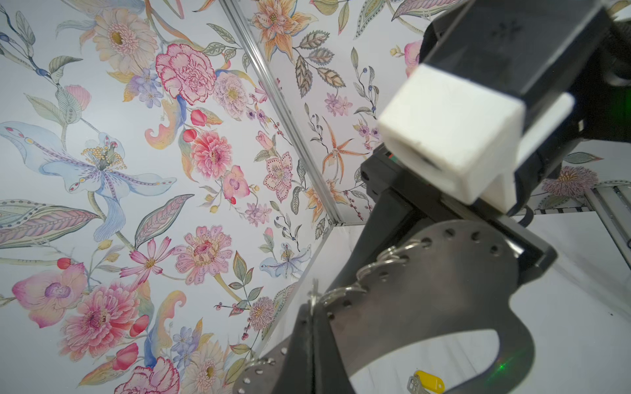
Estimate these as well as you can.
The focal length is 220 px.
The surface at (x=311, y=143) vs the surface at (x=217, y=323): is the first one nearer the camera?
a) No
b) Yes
a
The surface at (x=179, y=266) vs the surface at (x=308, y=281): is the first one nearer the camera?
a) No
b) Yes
b
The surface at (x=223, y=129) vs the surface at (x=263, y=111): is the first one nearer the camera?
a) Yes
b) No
a
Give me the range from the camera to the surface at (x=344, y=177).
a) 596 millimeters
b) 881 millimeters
b
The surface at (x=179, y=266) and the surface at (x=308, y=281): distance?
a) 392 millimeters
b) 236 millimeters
a
